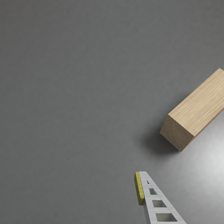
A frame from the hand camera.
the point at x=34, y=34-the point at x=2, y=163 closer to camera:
the point at x=2, y=163
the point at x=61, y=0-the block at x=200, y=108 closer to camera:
the block at x=200, y=108
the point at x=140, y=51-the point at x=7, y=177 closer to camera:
the point at x=7, y=177
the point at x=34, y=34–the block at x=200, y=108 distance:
11.6 inches
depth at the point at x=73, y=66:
12.8 inches
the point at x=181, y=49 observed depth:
13.3 inches
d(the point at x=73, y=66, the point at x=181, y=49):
6.7 inches
